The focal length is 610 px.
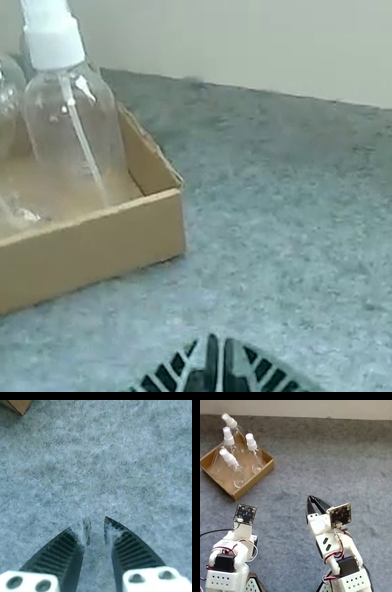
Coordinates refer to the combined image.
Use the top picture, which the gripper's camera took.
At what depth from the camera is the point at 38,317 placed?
0.968 ft

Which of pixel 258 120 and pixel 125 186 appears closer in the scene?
pixel 125 186

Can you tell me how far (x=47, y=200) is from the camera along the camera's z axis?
37.5 centimetres

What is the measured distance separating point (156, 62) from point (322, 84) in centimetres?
14.3

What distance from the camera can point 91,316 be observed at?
0.293 metres

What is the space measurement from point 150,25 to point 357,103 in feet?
0.578

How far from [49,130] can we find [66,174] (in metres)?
0.026

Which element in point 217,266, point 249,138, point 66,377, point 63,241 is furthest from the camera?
point 249,138

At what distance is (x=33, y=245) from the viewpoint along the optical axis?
282 mm

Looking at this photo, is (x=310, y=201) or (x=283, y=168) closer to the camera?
(x=310, y=201)

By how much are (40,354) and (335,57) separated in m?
0.295

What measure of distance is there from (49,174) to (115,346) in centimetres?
9.8

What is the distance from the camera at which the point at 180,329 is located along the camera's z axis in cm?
28.1

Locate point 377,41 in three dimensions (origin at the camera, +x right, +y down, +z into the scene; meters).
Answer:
(0.127, -0.108, 0.427)

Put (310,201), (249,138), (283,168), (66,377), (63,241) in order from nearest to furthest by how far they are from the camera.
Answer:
(66,377)
(63,241)
(310,201)
(283,168)
(249,138)

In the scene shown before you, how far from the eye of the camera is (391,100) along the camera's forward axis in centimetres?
44.3

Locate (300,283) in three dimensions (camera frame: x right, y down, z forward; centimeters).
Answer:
(5.2, 4.3, 29.9)

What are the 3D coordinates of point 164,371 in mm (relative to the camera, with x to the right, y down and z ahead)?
(-6, 33, 113)

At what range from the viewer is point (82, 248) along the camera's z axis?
294 millimetres

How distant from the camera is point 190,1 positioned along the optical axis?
47.9 cm

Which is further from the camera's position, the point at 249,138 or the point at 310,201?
the point at 249,138

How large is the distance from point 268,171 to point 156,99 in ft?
0.457

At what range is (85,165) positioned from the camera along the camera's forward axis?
30.5 centimetres
